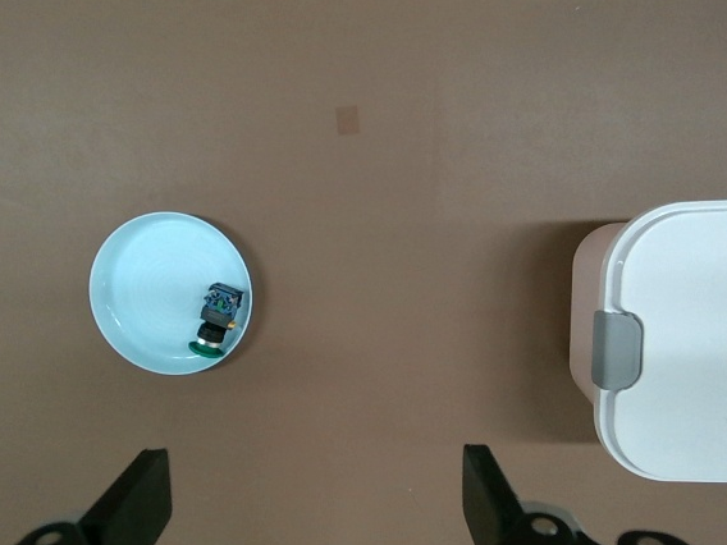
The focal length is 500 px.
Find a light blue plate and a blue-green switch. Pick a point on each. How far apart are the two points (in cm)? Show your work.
Light blue plate: at (149, 287), depth ≈ 56.8 cm
Blue-green switch: at (216, 320), depth ≈ 54.1 cm
Difference in the image plane ≈ 9.2 cm
Depth difference = 56.8 - 54.1 = 2.7 cm
Total distance = √(difference in the image plane² + depth difference²) = √(9.2² + 2.7²) = 9.6 cm
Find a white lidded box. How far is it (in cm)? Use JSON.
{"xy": [693, 338], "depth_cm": 40.0}
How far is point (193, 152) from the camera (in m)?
0.550
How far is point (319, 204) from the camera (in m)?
0.552
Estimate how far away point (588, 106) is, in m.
0.526
